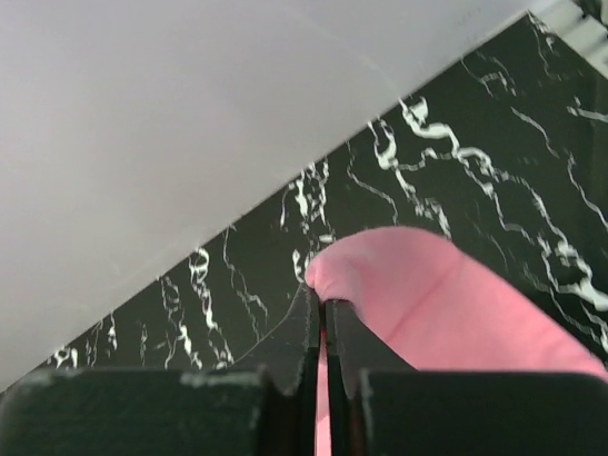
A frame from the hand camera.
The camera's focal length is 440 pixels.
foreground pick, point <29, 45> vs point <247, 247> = point <29, 45>
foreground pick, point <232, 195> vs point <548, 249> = point <548, 249>
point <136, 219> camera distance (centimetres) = 39.2
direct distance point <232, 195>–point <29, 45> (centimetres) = 19.4
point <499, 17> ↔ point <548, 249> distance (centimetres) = 19.9
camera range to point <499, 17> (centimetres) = 35.0
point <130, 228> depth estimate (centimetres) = 39.9
